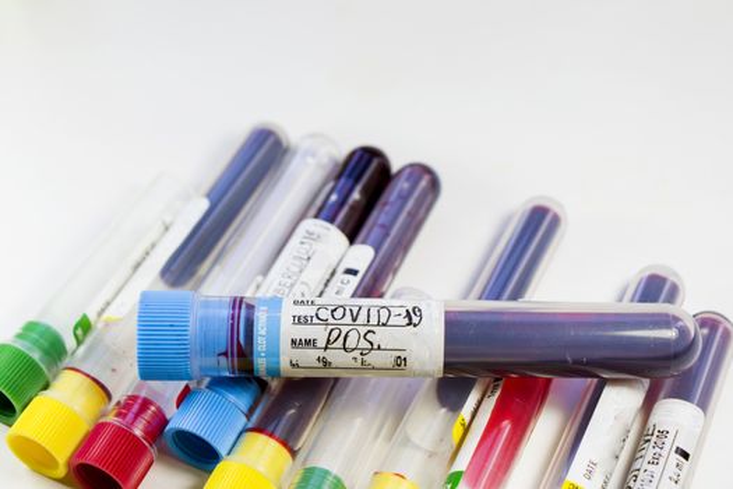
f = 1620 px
The camera is separated from the light blue cap at pixel (211, 421) by 27.0 centimetres.
The distance from the camera to the test tube label at pixel (348, 337) is 26.6 centimetres.
Measured point to point, the test tube label at pixel (348, 337) and the labeled test tube at pixel (411, 337) are 1.0 centimetres apart.
The range from the camera to the labeled test tube at pixel (411, 337) is 26.6 centimetres.
The yellow tube cap at pixel (56, 424) is at a depth of 26.8 centimetres.
From the camera's viewpoint, the farther of point (457, 23) and point (127, 259) is point (457, 23).
